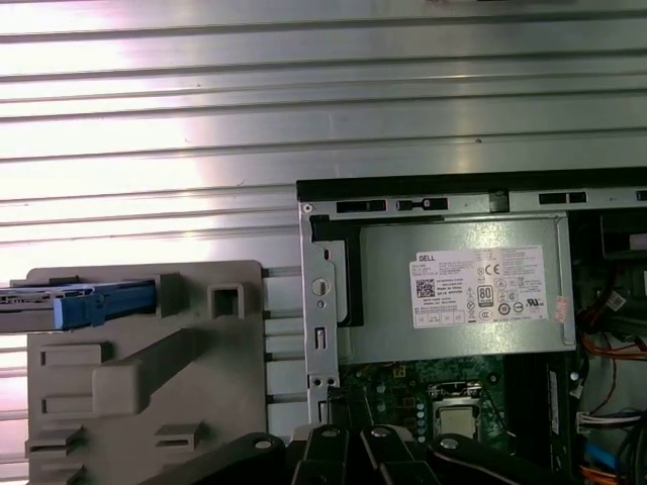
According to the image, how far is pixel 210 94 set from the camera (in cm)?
38.4

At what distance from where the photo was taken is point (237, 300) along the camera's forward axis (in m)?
0.36

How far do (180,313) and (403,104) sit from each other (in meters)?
0.29

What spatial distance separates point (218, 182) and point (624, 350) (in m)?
0.40

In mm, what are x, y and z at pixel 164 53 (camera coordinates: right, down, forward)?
(-155, -189, 384)

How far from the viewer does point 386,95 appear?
38.9 cm

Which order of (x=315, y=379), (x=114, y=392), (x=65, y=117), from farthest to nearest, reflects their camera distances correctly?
(x=65, y=117) → (x=114, y=392) → (x=315, y=379)

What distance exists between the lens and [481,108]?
1.281 feet

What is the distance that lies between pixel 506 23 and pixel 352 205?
315 mm

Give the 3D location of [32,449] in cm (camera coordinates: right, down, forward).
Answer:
(-25.3, 17.6, 34.4)

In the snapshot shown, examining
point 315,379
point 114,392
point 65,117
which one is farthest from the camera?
point 65,117

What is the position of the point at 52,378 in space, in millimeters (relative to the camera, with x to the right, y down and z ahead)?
(-249, 120, 362)

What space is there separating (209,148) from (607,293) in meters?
0.37

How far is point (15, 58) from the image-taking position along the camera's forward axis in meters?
0.38

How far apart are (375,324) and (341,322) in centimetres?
2.3

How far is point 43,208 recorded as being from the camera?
0.38 metres

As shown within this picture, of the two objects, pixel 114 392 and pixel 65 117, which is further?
pixel 65 117

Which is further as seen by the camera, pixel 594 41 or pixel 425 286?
pixel 594 41

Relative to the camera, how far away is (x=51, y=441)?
0.34 meters

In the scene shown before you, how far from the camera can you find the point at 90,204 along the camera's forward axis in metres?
0.38

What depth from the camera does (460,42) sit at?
392 mm

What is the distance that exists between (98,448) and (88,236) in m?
0.20

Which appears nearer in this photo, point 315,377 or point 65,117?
point 315,377
